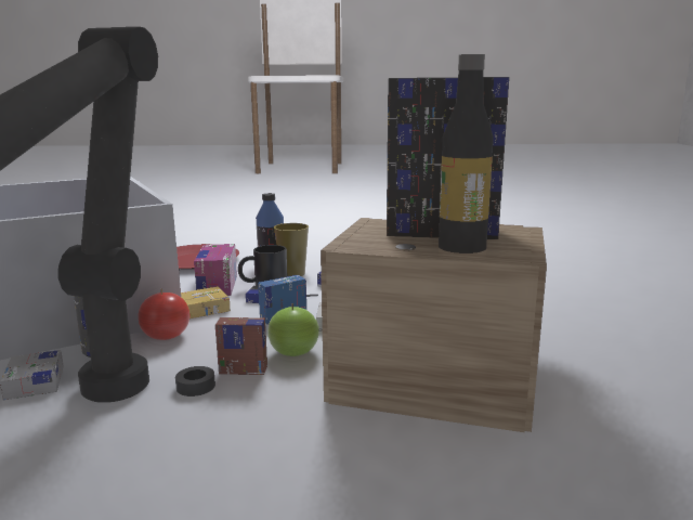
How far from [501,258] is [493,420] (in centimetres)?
20.4

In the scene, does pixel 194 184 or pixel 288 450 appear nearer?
pixel 288 450

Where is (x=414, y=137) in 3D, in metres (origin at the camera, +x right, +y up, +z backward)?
(0.088, 0.159, -0.757)

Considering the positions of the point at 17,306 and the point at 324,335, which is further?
the point at 17,306

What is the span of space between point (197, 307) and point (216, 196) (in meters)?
1.28

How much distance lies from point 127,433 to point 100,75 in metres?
0.43

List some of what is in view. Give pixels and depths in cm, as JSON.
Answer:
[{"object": "box", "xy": [31, 375], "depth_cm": 81.3}, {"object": "mug", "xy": [265, 263], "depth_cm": 120.5}]

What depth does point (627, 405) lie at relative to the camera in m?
0.78

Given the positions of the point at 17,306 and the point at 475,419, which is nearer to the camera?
the point at 475,419

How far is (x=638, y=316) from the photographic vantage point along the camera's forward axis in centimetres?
107.4

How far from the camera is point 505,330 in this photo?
2.267 feet

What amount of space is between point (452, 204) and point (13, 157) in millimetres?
465

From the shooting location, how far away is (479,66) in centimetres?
66.9

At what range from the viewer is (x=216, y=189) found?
8.088 feet

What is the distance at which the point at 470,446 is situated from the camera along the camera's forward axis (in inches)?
27.26

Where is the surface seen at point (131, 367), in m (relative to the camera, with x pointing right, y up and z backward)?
(-0.301, -0.151, -0.819)

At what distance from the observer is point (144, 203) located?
3.825 ft

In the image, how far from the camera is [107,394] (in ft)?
2.59
